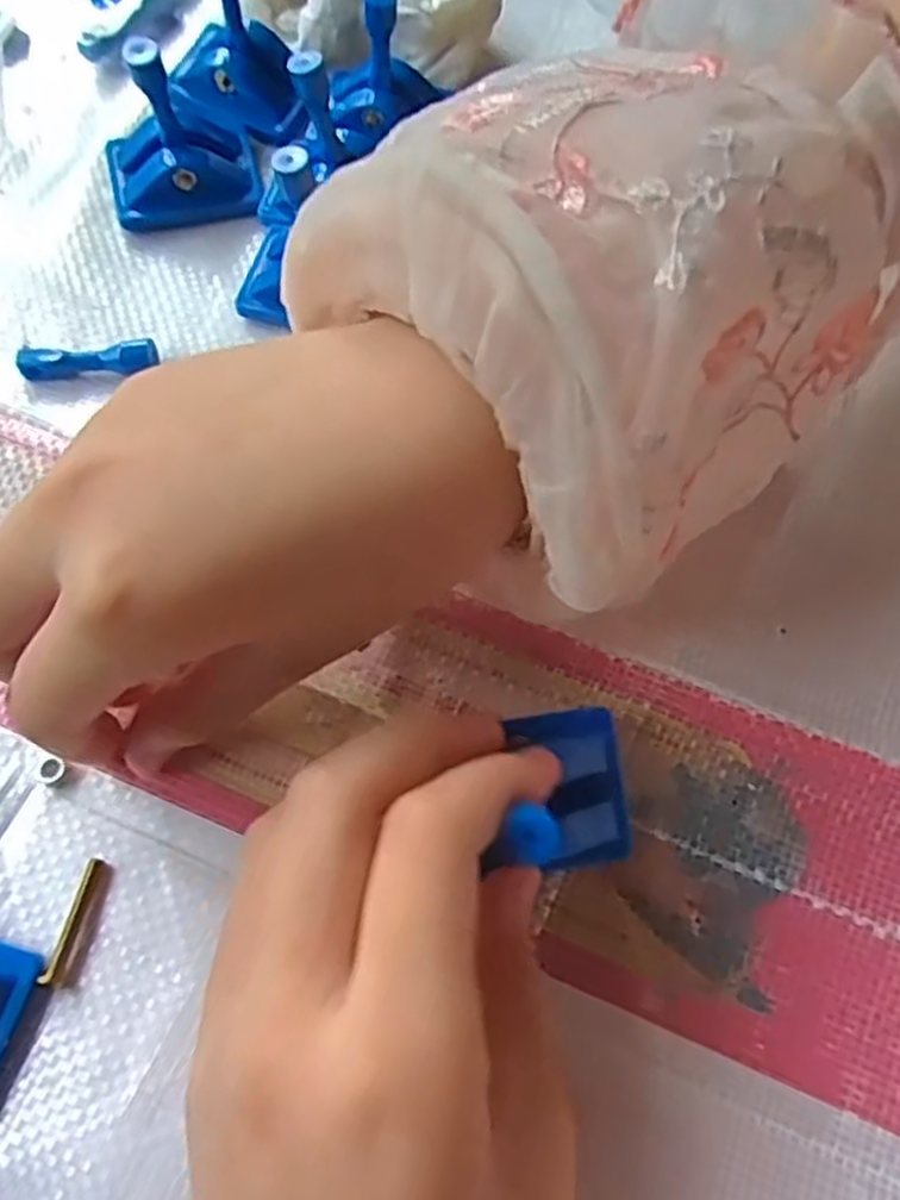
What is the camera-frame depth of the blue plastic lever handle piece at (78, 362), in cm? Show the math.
Opposite edges: (16, 366), (159, 357)
Real span across the view ~ 4.0 cm
Span in pixels = sqrt((159 - 16)**2 + (366 - 357)**2) = 143 px
Focal length ~ 850 px
Distance from the camera = focal length * real span / span in pixels = 850 * 4.0 / 143 = 23.8 cm
